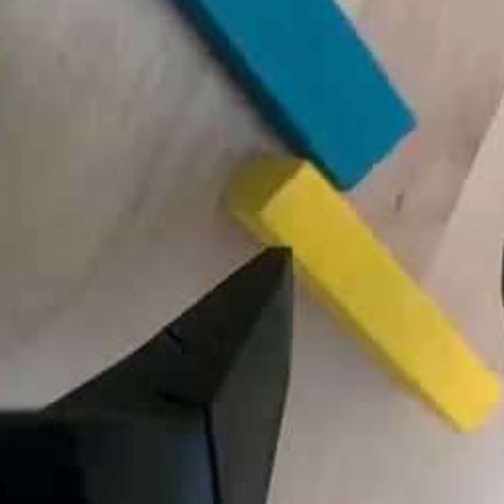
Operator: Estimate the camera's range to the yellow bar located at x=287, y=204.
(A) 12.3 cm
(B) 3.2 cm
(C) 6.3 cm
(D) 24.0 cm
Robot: (A)
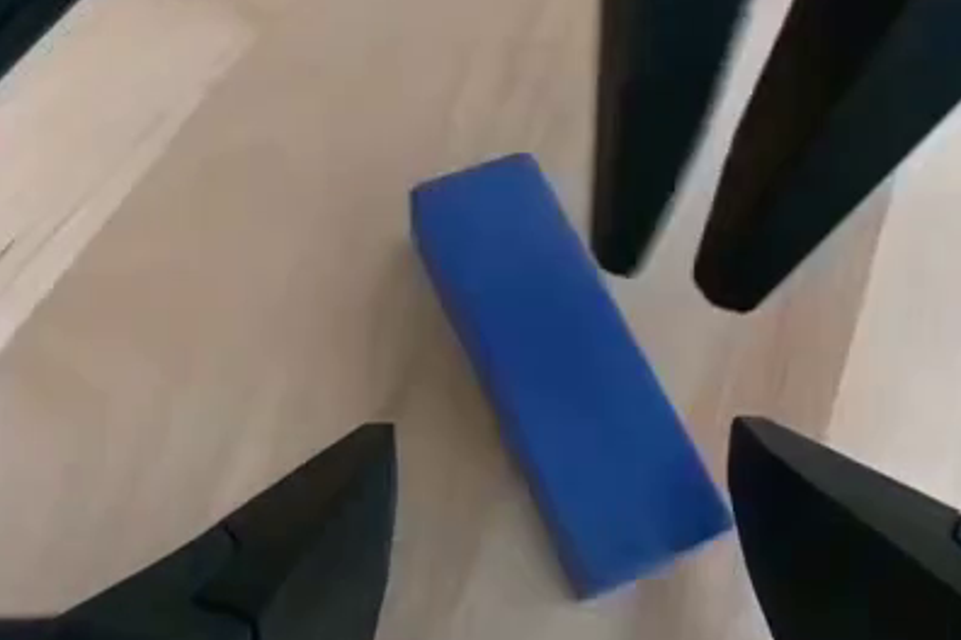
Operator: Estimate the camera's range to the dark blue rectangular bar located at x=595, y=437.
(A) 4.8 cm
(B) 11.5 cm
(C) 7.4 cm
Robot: (B)
